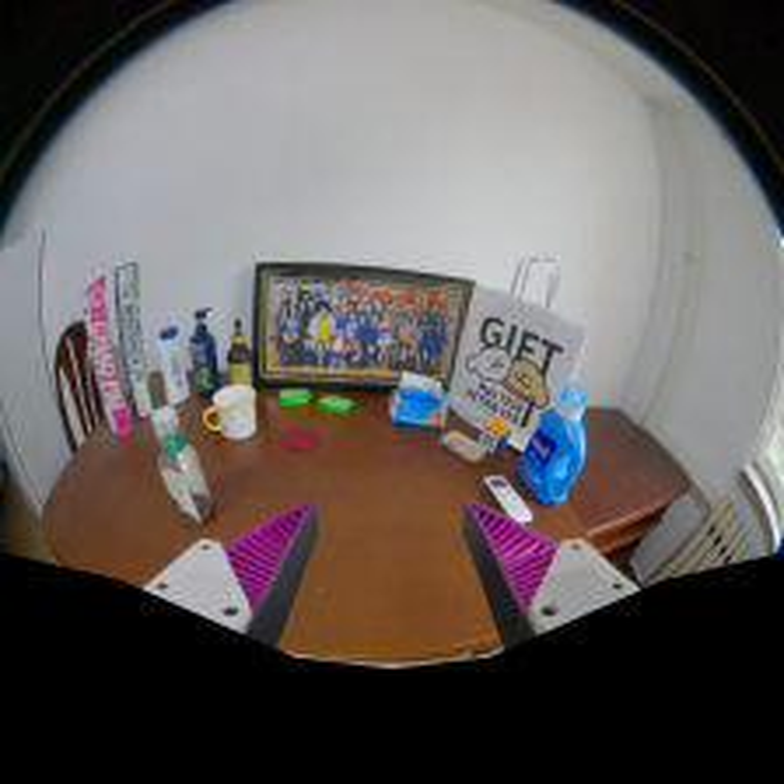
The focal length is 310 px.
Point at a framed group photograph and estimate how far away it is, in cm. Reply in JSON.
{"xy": [358, 327], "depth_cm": 81.2}
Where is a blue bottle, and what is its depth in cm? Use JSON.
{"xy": [554, 442], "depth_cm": 52.8}
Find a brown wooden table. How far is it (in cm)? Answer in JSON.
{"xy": [369, 491], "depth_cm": 53.9}
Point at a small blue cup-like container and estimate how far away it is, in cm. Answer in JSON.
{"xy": [418, 404], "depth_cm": 73.6}
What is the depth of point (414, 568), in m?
0.41
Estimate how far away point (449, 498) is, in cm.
55.0
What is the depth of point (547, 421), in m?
0.55
